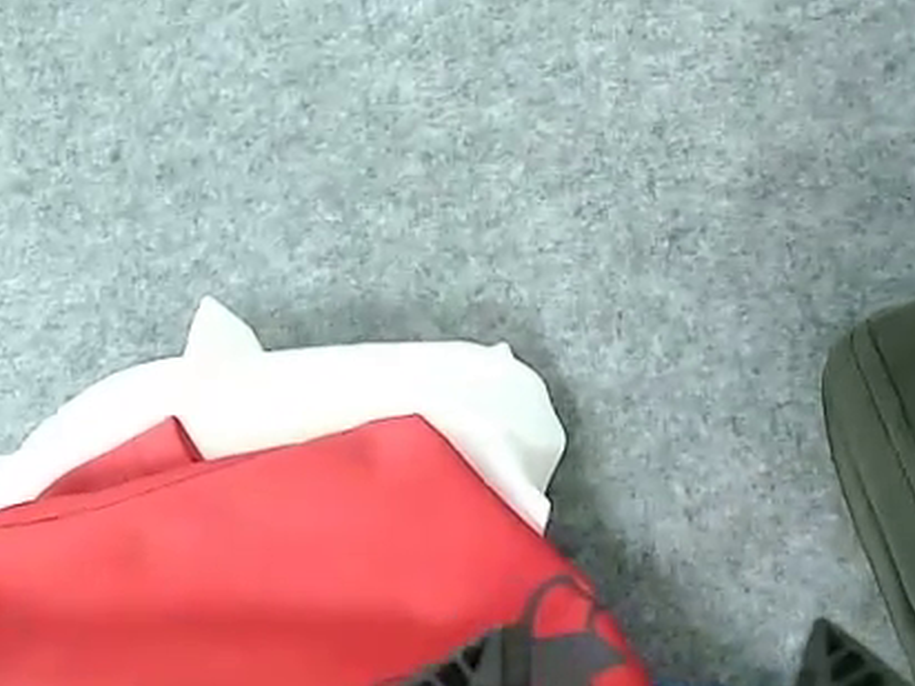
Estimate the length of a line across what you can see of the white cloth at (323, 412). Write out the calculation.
Physical span ≈ 13.5 cm
Edge pixels: (58, 409), (555, 416)
Apparent span = √((555 - 58)² + (416 - 409)²) = 497 px
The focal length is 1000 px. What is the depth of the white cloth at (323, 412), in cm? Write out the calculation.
Distance = focal length × physical span / apparent span = 1000 × 13.5 / 497 = 27.2 cm
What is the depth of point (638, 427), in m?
0.30
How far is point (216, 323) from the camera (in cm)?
31.1
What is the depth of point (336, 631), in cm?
23.2
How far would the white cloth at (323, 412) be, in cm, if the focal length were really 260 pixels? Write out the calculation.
Distance = focal length × physical span / apparent span = 260 × 13.5 / 497 = 7.1 cm
